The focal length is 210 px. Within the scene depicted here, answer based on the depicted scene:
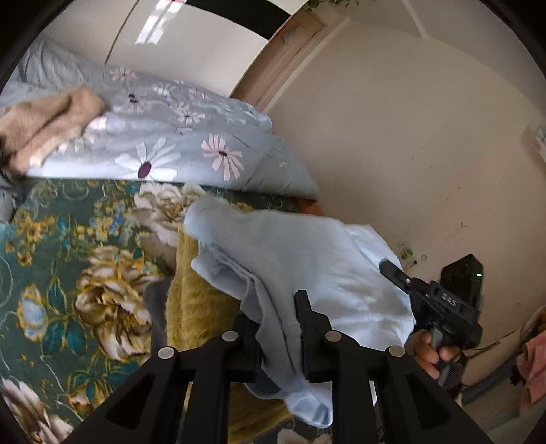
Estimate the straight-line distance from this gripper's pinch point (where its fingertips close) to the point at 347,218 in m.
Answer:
1.667

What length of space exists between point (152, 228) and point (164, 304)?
203mm

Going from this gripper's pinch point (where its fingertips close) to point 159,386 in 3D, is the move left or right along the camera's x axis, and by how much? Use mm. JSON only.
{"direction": "left", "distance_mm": 37}

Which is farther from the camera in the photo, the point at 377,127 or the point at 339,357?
the point at 377,127

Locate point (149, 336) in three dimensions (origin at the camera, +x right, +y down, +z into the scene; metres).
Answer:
(-0.184, 0.141, 0.242)

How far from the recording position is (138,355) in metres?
0.213

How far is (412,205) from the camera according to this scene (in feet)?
4.204

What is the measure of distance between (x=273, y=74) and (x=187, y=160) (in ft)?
9.115

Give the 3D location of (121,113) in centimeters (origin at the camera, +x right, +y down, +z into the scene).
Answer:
(-43.5, -35.6, 38.9)

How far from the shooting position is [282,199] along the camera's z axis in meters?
0.688

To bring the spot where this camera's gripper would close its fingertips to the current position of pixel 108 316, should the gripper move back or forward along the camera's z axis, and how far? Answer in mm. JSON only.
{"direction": "forward", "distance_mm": 88}

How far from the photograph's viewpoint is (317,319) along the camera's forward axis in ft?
0.288

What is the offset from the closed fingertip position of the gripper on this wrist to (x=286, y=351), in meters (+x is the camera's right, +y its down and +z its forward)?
(0.005, 0.014, -0.048)

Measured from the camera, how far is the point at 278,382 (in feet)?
0.257

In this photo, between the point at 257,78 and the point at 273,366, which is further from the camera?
the point at 257,78

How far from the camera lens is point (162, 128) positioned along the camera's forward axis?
448 mm

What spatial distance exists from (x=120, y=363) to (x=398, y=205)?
1.673 metres

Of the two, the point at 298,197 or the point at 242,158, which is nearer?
the point at 242,158

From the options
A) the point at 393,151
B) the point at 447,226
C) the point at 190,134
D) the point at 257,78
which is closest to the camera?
the point at 190,134

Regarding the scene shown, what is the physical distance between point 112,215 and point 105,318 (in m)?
0.197

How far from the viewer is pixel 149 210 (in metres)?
0.371

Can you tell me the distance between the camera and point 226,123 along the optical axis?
0.699 m

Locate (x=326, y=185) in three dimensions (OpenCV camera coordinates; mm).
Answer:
(461, -494, 1840)

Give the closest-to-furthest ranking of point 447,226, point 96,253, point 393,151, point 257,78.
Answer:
point 96,253
point 447,226
point 393,151
point 257,78

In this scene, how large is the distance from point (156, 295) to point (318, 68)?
9.194 ft

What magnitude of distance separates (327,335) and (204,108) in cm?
93.3

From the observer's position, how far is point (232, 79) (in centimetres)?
115.4
